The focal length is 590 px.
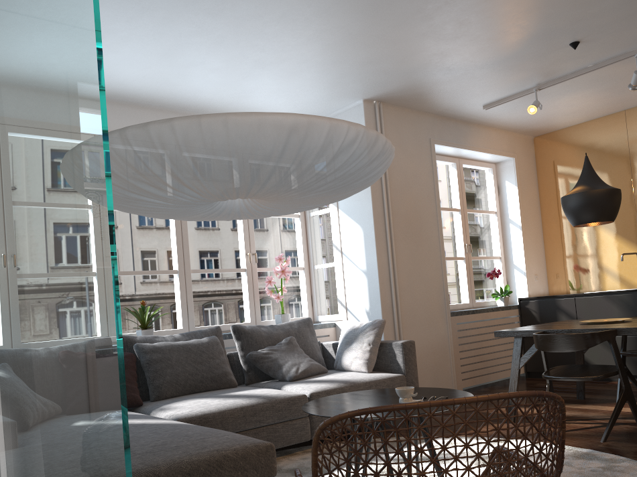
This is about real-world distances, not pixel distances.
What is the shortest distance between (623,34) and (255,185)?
3554mm

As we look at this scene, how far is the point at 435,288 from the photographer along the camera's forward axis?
571cm

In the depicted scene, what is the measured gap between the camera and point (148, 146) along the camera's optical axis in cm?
210

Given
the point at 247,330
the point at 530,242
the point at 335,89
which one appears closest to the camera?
the point at 247,330

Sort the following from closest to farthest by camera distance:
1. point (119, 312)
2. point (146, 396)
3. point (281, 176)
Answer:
1. point (119, 312)
2. point (281, 176)
3. point (146, 396)

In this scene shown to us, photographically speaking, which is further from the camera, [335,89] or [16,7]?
[335,89]

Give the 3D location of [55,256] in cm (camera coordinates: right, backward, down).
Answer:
(-45, -102, 3)

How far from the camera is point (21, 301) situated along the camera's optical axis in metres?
1.20

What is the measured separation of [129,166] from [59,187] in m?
1.24

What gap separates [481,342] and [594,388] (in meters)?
1.12

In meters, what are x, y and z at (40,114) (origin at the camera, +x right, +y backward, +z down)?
(-0.50, -1.07, -0.22)

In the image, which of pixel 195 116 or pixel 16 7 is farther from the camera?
pixel 195 116

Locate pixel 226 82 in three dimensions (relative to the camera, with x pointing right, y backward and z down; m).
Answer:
(-0.73, -4.77, -1.22)

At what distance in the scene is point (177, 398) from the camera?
385 centimetres

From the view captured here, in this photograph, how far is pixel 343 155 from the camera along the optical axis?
2.32m

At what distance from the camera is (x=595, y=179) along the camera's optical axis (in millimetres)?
4405

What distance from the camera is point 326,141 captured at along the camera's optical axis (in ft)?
7.24

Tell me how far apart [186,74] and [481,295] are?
49.5 meters

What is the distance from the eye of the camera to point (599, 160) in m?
6.63

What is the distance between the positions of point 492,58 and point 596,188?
1.31 metres

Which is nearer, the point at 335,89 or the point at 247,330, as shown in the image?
the point at 247,330

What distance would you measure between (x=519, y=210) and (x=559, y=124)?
1.04 meters

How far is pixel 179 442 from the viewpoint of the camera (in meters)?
2.46
